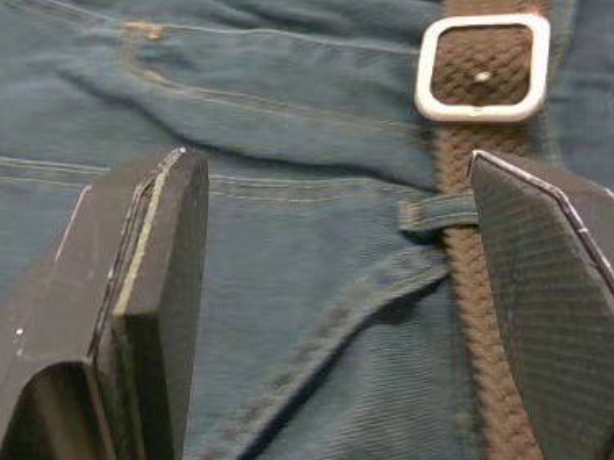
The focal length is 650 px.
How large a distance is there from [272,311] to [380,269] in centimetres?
3.5

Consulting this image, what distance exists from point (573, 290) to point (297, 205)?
15.4 centimetres

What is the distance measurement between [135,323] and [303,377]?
0.417ft

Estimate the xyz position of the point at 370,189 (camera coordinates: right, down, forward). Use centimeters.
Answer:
(2.1, -1.4, 21.9)

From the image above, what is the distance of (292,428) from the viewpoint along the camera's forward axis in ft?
0.576

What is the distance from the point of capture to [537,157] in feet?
0.734

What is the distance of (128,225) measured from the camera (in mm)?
71

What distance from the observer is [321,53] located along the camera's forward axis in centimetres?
26.2

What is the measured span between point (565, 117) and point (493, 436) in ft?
0.417

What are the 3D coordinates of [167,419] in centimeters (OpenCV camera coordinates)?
(-1.5, 2.0, 6.9)

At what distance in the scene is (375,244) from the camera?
8.06 inches

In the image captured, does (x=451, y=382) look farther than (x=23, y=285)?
Yes

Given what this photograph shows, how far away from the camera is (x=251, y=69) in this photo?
0.844ft

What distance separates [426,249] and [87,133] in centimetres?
13.6

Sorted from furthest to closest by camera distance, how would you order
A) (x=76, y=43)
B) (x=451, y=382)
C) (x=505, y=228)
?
(x=76, y=43)
(x=451, y=382)
(x=505, y=228)

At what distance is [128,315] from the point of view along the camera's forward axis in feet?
0.202

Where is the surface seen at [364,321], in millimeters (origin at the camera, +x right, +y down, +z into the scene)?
(16, 26, 191)

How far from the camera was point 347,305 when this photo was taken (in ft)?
0.637

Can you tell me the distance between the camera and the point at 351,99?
0.805ft

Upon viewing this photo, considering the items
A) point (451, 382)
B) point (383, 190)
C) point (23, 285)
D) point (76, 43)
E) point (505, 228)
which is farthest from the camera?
point (76, 43)

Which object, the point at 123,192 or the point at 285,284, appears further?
the point at 285,284

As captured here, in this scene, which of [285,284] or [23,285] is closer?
[23,285]

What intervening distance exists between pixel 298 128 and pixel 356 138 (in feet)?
0.074
